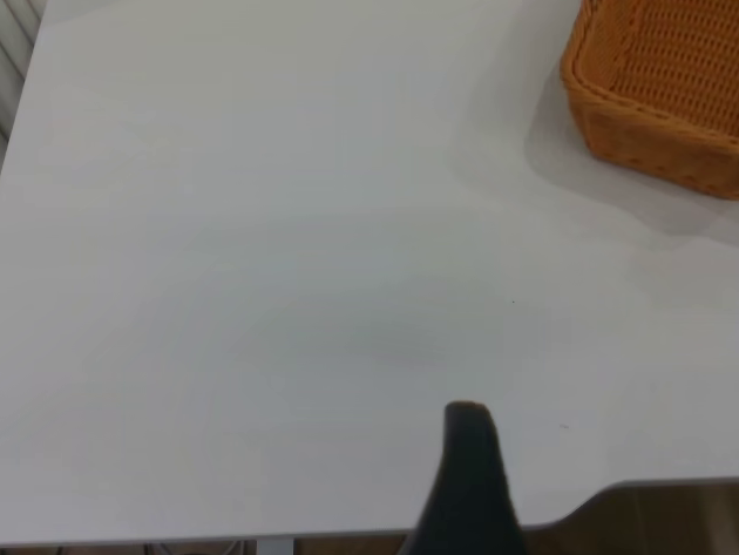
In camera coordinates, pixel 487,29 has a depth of 25.3 in.
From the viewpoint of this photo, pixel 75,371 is 19.7 in away.
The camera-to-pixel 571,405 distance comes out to 18.8 in.
